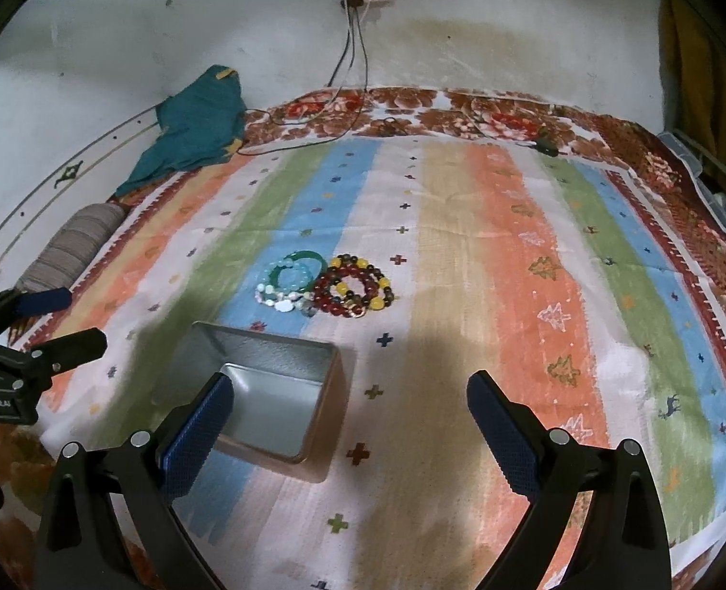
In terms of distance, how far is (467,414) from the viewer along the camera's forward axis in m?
0.22

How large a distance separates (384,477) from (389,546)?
0.183ft

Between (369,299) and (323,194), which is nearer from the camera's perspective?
(369,299)

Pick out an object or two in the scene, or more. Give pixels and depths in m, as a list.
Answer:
- tin (265,391): 0.254 m

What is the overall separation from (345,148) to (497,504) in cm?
71.3

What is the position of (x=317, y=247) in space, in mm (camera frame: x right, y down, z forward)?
(-62, -65, 397)

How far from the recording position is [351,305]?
30.8 centimetres

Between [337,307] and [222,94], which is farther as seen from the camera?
[222,94]

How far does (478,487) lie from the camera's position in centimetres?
17.5

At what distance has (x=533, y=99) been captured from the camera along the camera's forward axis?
0.71m

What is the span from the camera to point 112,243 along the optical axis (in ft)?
1.71

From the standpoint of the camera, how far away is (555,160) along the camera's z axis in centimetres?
55.1

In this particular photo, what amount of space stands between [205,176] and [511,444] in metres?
0.84

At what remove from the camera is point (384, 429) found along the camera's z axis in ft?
0.72

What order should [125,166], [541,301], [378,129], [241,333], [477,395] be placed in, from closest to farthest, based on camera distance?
[477,395] < [241,333] < [541,301] < [378,129] < [125,166]

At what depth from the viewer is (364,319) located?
0.31 m

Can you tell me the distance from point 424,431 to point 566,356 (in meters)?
0.17

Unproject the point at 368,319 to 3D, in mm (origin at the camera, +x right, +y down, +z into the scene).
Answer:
(5, 25, 305)
